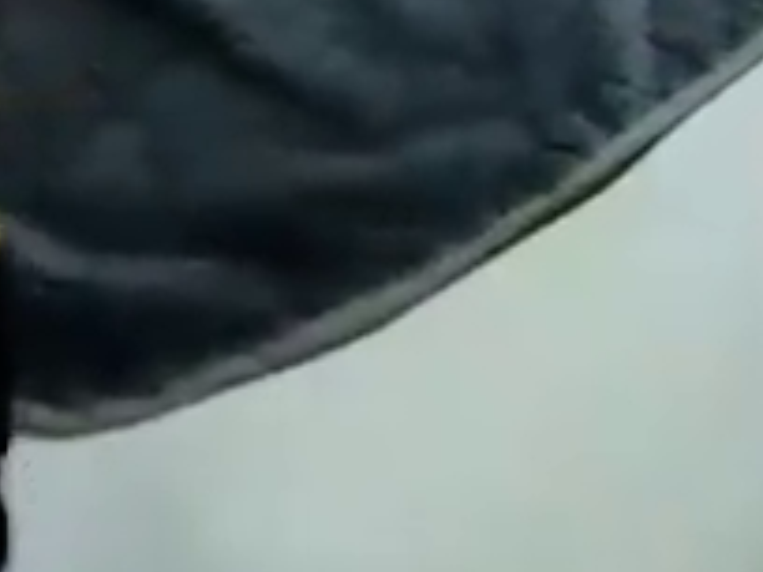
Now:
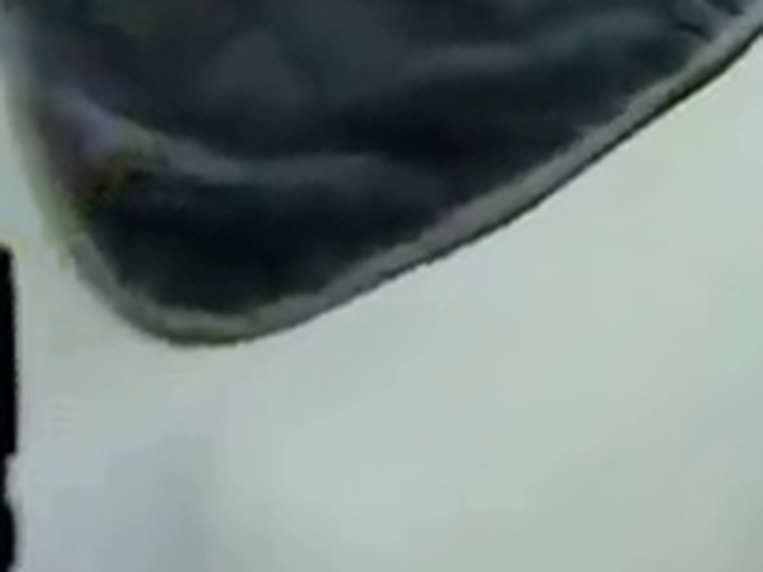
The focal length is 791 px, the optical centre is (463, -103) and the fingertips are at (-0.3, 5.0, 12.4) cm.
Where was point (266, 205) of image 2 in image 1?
[108, 304]
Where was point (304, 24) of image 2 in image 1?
[175, 117]
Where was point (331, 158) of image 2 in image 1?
[173, 262]
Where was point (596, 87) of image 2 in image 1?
[465, 203]
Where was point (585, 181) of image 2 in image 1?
[442, 300]
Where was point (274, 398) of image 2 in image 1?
[126, 488]
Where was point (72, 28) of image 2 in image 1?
out of view
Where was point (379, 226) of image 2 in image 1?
[221, 334]
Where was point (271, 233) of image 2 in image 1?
[117, 328]
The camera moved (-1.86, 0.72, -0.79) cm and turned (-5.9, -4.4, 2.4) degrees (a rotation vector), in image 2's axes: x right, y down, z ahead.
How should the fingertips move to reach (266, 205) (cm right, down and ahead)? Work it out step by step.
In image 1: (108, 304)
Lens distortion: too large to triangulate
Depth ≈ 17.9 cm
Right of the camera ≈ -4.8 cm
Down from the camera ≈ 7.6 cm
Offset = (right, down, depth) − fingertips = (-4.8, 7.6, 17.9) − (-0.3, 5.0, 12.4) = (-4.5, 2.6, 5.5) cm
Is that point where the fingertips would close? no
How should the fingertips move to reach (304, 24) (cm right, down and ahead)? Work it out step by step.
In image 1: (175, 117)
Lens distortion: too large to triangulate
Depth ≈ 23.9 cm
Right of the camera = (x − centre x) × depth / focal length = (304 − 463) × 23.9 / 791 = -4.8 cm
Down from the camera = (y − centre y) × depth / focal length = (24 − (-103)) × 23.9 / 791 = 3.8 cm
Offset = (right, down, depth) − fingertips = (-4.8, 3.8, 23.9) − (-0.3, 5.0, 12.4) = (-4.5, -1.2, 11.5) cm
Is that point where the fingertips would close? no
